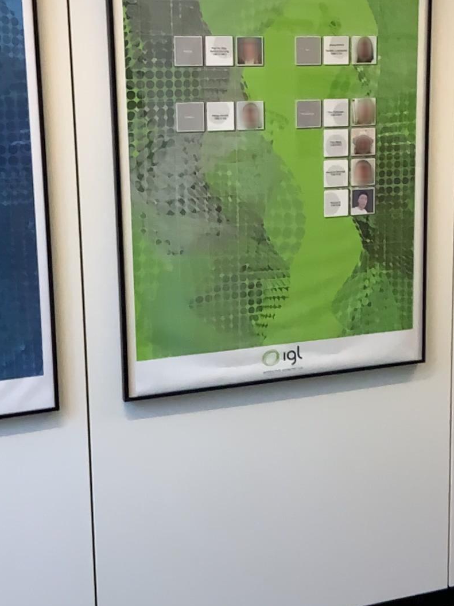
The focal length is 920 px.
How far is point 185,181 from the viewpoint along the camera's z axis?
2.41 meters

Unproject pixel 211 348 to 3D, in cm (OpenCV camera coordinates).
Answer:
(-4, 13, 255)

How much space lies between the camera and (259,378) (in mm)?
2612

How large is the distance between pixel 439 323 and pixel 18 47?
146cm

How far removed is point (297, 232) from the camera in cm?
254

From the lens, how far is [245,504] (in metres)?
2.71

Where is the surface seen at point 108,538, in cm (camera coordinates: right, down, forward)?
(-33, 65, 260)

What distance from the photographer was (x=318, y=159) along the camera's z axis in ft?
8.24

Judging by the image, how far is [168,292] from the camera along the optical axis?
247 centimetres

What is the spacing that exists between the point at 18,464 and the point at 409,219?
4.20 ft

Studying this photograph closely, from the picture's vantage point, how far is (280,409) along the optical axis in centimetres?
267

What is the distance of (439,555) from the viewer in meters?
2.97

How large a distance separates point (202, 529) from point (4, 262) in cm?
97

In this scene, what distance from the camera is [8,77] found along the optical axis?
2208 millimetres

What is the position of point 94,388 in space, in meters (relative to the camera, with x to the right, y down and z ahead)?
(-0.35, 0.22, 2.48)
